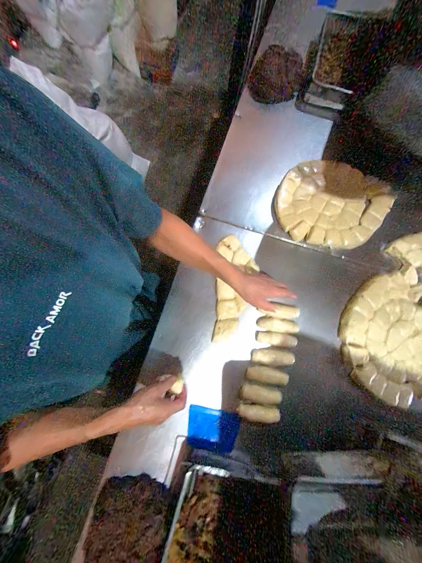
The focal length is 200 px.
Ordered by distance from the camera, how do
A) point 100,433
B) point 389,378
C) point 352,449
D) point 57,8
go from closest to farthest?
1. point 57,8
2. point 100,433
3. point 352,449
4. point 389,378

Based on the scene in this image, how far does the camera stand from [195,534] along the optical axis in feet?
1.395

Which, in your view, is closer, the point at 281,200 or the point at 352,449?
the point at 352,449

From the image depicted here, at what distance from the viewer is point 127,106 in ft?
1.073

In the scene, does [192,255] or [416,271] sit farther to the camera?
[416,271]

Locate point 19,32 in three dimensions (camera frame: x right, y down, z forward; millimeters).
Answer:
(-247, -322, 252)

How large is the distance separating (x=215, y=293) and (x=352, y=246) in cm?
43.0

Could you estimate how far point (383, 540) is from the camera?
29.0 cm

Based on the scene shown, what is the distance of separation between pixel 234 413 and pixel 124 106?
2.215 ft

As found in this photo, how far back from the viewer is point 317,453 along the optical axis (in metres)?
0.397

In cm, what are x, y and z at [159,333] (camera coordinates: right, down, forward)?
(-13.9, 13.8, 52.1)

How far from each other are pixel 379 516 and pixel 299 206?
0.656 m

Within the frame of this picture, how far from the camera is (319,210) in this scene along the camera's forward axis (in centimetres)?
57.7

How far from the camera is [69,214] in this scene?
33.9 cm

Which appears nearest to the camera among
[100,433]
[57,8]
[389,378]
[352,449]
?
[57,8]

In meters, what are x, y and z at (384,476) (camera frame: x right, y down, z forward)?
(0.301, 0.339, 0.340)

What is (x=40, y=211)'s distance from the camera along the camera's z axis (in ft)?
1.054

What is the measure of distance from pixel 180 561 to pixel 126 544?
0.124 meters

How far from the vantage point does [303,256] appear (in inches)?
23.29

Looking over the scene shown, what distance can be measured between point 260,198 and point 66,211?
2.287 feet

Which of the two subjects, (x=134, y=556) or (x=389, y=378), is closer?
(x=134, y=556)

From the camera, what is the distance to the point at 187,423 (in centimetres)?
48.9

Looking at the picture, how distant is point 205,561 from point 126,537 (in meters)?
0.173
